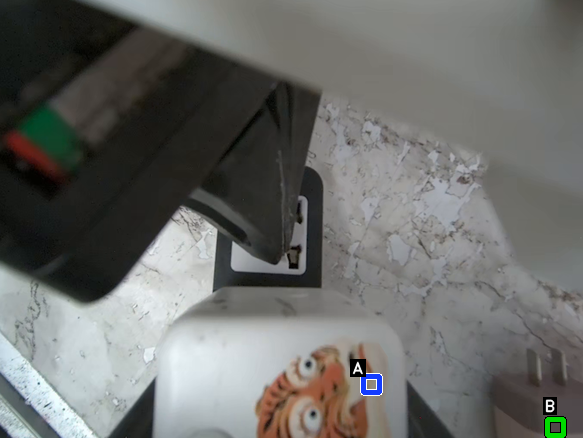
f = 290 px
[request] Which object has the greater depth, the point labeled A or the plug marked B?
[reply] The plug marked B.
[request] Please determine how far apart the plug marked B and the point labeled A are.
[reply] About 14.5 cm.
